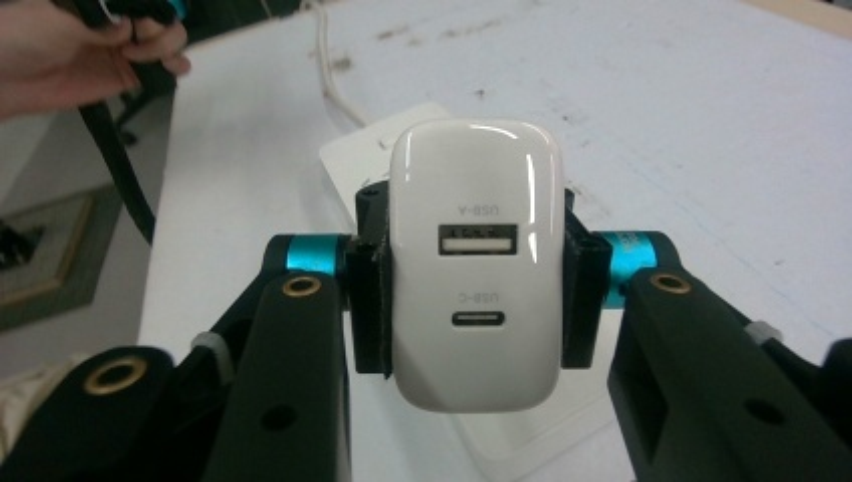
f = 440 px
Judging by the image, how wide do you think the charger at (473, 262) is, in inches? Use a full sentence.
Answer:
The real-world width of the charger at (473, 262) is close to 1.3 inches.
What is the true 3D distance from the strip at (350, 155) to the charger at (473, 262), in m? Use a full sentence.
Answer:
A straight line from the strip at (350, 155) to the charger at (473, 262) would be 0.196 metres long.
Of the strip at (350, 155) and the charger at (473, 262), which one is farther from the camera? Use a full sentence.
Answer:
Measured from the camera, the farther of the charger at (473, 262) and the strip at (350, 155) is the strip.
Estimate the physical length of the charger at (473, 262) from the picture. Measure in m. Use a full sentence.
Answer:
Physically, the charger at (473, 262) is about 0.059 metres in length.
